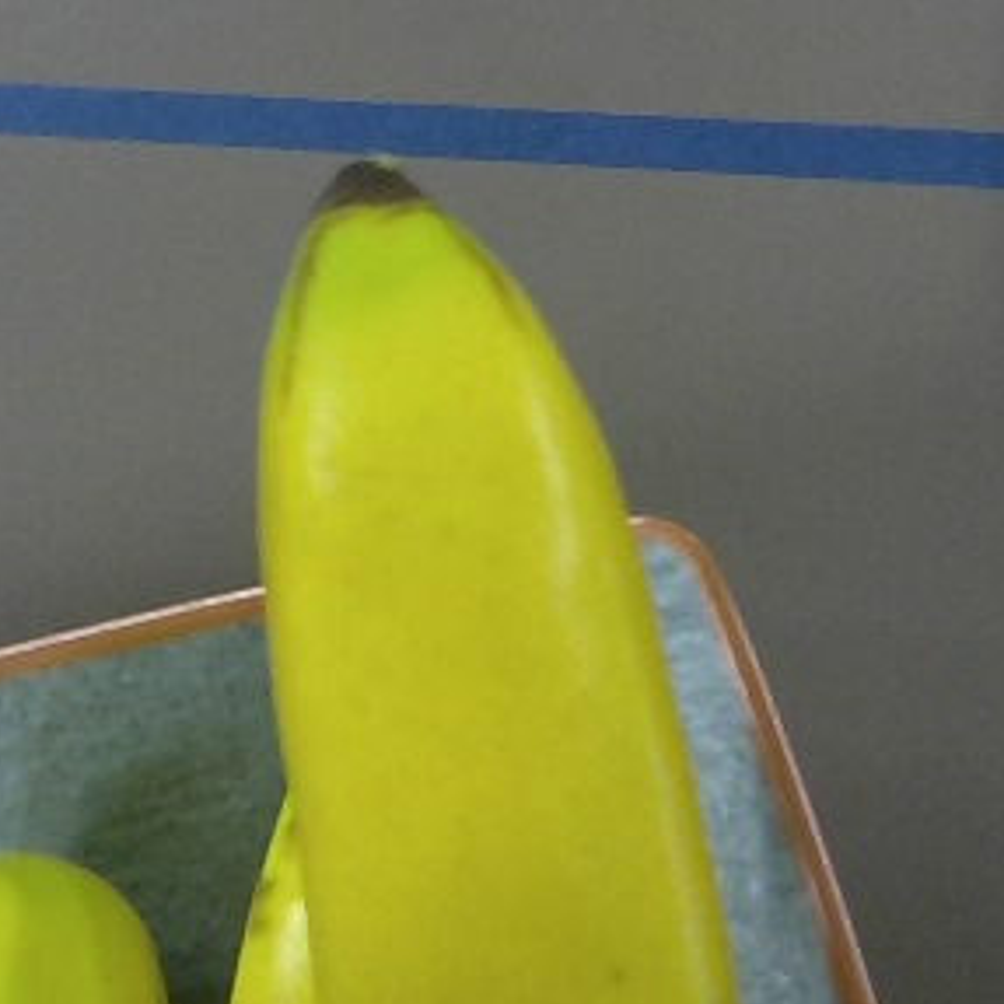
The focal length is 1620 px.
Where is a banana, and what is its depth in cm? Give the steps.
Location: (508, 876)
Edge pixels: (277, 700), (663, 654)
Size in the image = sqrt((663 - 277)^2 + (700 - 654)^2) = 389 px
Actual size: about 3.3 cm
Depth = focal length * actual size / size in the image = 1620 * 3.3 / 389 = 13.7 cm
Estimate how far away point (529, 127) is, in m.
0.294
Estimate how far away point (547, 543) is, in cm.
13.5
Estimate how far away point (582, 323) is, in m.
0.286
